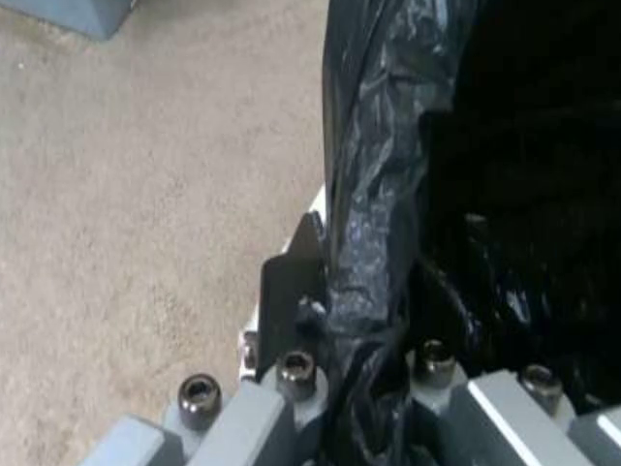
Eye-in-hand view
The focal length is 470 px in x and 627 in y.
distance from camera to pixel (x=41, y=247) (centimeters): 46
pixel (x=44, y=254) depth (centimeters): 45
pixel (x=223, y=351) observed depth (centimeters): 41
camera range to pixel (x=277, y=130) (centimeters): 50
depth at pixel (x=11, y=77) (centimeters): 55
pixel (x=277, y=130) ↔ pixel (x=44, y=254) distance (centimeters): 26
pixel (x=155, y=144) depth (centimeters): 50
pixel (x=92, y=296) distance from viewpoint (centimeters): 43
